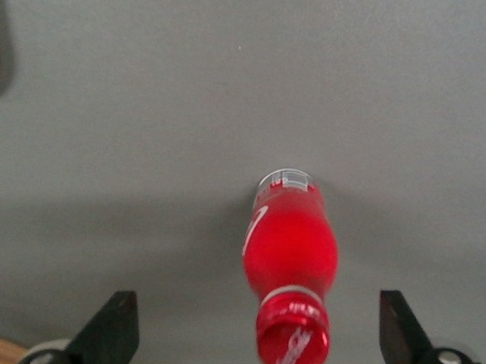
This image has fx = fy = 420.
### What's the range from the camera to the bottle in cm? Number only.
19.6

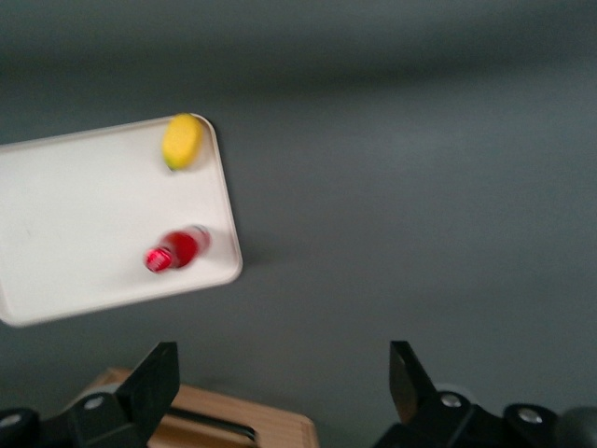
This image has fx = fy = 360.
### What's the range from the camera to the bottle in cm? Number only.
45.6

